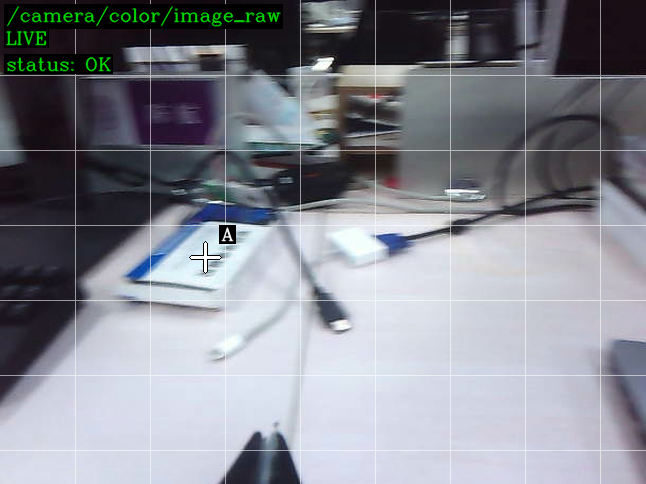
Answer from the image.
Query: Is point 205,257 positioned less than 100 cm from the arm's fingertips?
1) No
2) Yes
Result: 2
